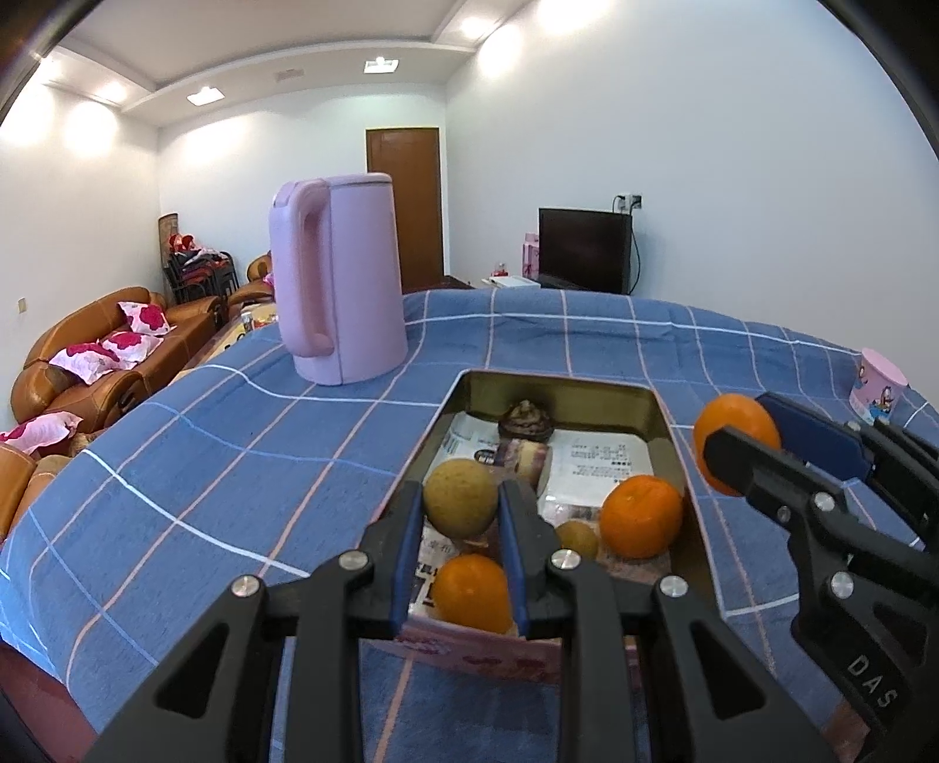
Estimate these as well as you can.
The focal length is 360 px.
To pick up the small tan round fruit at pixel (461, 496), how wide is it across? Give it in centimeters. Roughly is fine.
2 centimetres.
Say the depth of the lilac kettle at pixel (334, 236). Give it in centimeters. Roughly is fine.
29 centimetres.
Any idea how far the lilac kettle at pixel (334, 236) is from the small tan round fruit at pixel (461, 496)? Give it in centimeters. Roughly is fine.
28 centimetres.
